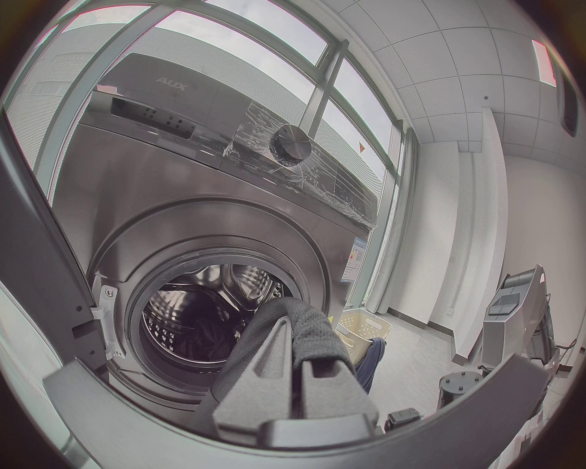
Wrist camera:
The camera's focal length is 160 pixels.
Input: Using depth, how far is the spot at pixel [433, 214] from the spot at pixel [367, 123]?
Output: 149cm
Input: i need the depth for the spot at pixel [433, 214]
Output: 172cm
Input: Calculate the distance from the spot at pixel [371, 303] to the spot at pixel [310, 266].
Output: 209cm
Input: Tell me whether the spot at pixel [371, 303] is closer to the camera than the spot at pixel [367, 123]. Answer yes or no.
Output: no
Input: Which one is more in the foreground, the spot at pixel [310, 266] or the spot at pixel [411, 177]?
Output: the spot at pixel [310, 266]
Input: nearer the camera? the spot at pixel [319, 110] or the spot at pixel [352, 234]
Output: the spot at pixel [352, 234]
Input: Please give distance of the spot at pixel [352, 234] from the spot at pixel [411, 177].
Output: 236cm
